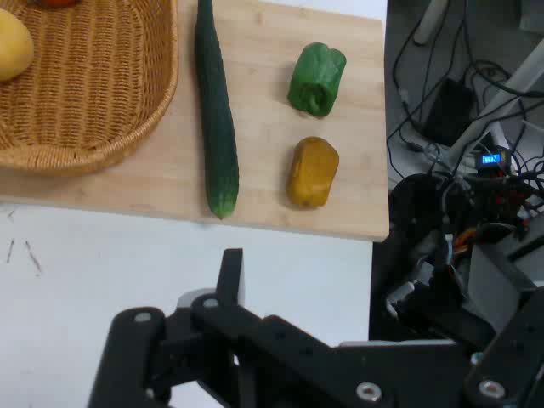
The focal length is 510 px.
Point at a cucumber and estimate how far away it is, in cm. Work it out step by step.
Position in the image: (217, 110)
Endpoints: (199, 110), (230, 108)
Size in pixels = √((230 - 199)² + (110 - 108)²) = 31 px
Physical size ≈ 3.9 cm
Depth = focal length · physical size / size in pixels = 510 · 3.9 / 31 = 64.2 cm
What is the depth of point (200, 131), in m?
0.659
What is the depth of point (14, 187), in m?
0.591
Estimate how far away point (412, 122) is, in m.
1.585
